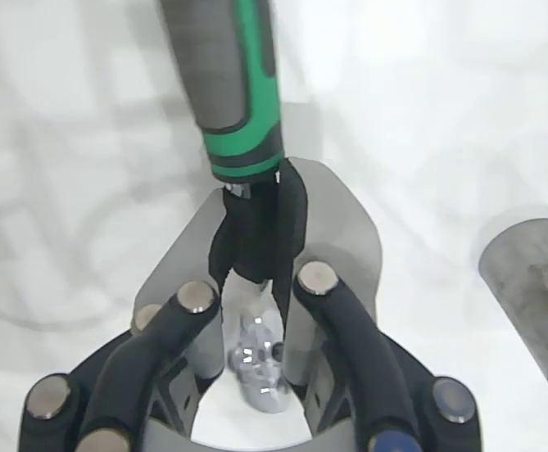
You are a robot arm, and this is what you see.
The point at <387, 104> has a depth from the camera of 12.7cm.
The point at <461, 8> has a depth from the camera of 10.9cm.
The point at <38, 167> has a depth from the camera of 14.3cm.
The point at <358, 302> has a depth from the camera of 8.6cm.
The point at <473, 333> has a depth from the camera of 19.8cm.
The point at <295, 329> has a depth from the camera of 8.5cm.
